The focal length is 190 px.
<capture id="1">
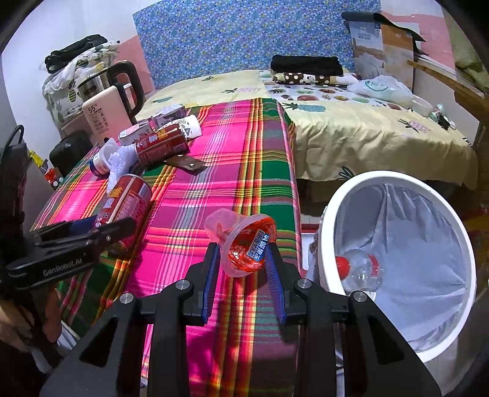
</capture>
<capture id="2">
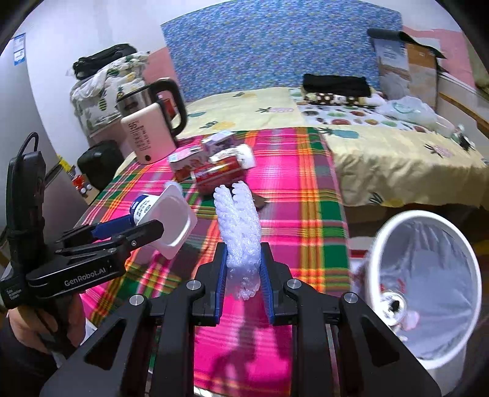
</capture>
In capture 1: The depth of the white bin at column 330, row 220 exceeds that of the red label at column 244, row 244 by 1.9 inches.
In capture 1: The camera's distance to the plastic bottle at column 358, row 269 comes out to 7.7 inches.
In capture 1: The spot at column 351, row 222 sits 9.4 inches from the camera.
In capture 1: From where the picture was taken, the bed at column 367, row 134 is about 18.4 inches away.
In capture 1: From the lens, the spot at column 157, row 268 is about 6.5 inches away.
